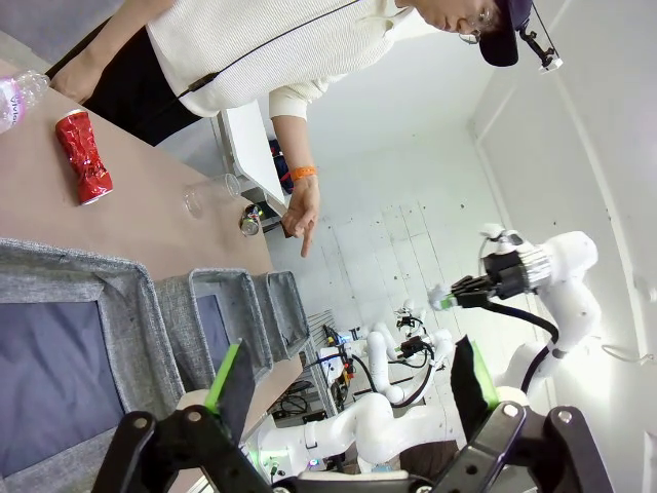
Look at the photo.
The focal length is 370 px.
Please tell me the depth of the spot at pixel <490, 122> as seen from the camera. Tell me briefly.
The depth of the spot at pixel <490, 122> is 3.05 meters.

I'm trying to figure out if the spot at pixel <340, 98> or the spot at pixel <393, 229> is closer to the camera. Which? Use a full sentence.
Checking the spot at pixel <340, 98> against the spot at pixel <393, 229>, the one with less depth is the spot at pixel <340, 98>.

Quick check: how far is the spot at pixel <311, 409> from the spot at pixel <453, 169>? Use a full sentence.
The 3D distance between the spot at pixel <311, 409> and the spot at pixel <453, 169> comes to 2.69 meters.

depth from camera for the spot at pixel <453, 169>
Use a full sentence.
The camera sees the spot at pixel <453, 169> at a depth of 3.62 meters.

Could you estimate how far the spot at pixel <402, 74> is from the camera? Use a full sentence.
The spot at pixel <402, 74> is at a depth of 2.46 meters.

What distance is the spot at pixel <311, 409> from the camera at? Tell me briefly.
The depth of the spot at pixel <311, 409> is 2.20 meters.

